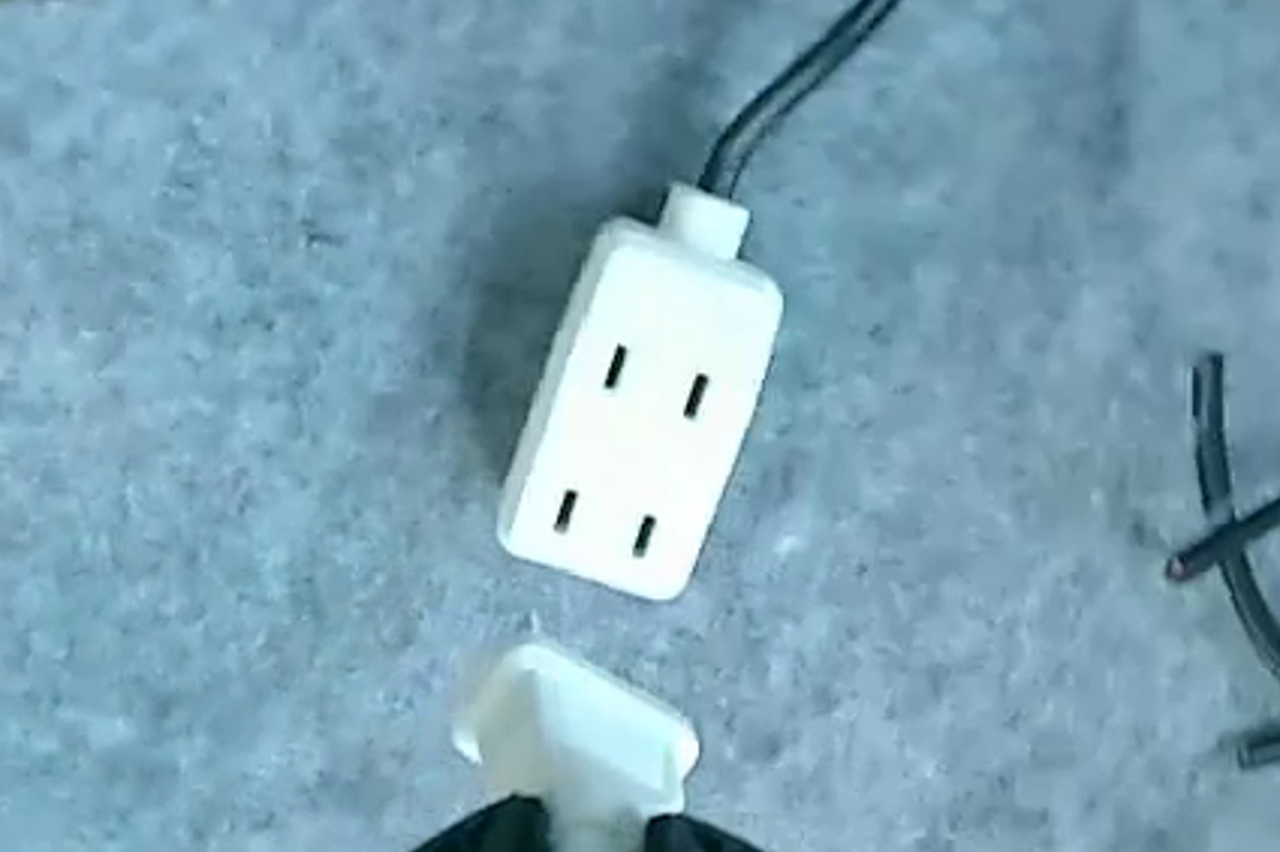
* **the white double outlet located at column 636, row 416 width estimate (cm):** 3
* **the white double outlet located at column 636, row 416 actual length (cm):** 6
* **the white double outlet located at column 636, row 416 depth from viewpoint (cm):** 19
